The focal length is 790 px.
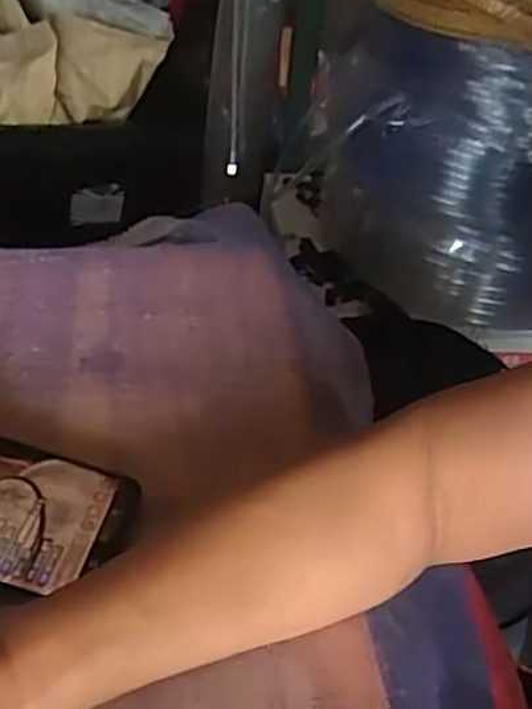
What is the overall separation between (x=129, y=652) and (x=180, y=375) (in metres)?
0.216

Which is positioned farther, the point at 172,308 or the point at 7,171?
the point at 7,171

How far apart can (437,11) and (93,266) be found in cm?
46.0

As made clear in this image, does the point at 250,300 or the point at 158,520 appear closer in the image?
the point at 158,520

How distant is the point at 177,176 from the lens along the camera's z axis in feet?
4.274

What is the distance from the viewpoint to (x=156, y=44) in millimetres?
1179

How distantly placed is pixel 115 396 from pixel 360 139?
541mm

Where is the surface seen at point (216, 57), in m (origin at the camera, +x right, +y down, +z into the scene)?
(-0.083, -0.496, 1.410)

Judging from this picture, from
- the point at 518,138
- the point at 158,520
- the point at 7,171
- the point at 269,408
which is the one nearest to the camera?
the point at 158,520

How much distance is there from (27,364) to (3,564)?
6.23 inches

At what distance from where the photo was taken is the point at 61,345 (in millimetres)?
476

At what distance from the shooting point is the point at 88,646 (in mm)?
257

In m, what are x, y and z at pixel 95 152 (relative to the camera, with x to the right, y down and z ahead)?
(-0.249, -0.291, 1.213)

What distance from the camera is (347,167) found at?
0.921 metres

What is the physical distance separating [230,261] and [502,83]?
404 millimetres

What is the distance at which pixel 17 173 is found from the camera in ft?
3.987

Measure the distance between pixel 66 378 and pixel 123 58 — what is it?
2.724ft

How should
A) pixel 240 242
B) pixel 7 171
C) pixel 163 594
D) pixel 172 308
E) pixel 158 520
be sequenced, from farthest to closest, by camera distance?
pixel 7 171
pixel 240 242
pixel 172 308
pixel 158 520
pixel 163 594

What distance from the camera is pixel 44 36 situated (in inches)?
42.33

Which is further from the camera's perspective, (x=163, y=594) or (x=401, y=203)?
(x=401, y=203)

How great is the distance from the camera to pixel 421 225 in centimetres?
90.7

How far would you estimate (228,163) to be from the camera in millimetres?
1211

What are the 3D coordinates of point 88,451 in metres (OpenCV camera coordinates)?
(-0.092, 0.051, 0.409)
